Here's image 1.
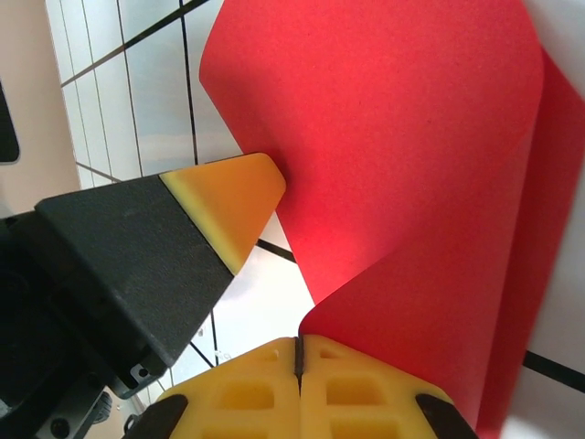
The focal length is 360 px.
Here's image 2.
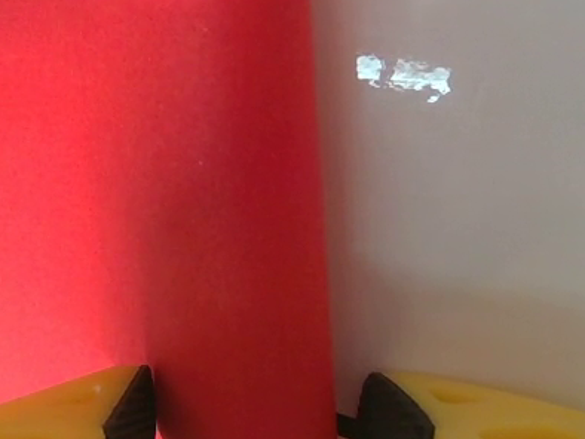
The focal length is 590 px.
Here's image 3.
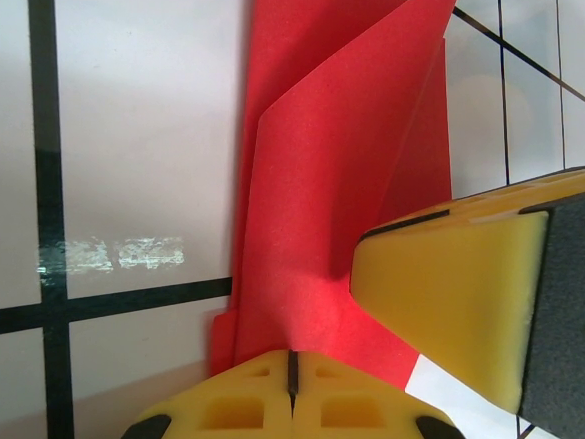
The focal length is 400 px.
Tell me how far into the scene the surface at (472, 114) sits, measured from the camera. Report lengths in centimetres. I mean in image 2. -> 7.5 cm
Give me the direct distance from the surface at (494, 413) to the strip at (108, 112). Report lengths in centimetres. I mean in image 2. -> 6.4 cm
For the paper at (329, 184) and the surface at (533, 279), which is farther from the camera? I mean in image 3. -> The paper at (329, 184)
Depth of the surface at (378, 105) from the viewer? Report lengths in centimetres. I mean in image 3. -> 10.8 cm
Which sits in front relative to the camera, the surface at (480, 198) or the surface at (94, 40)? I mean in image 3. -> The surface at (94, 40)
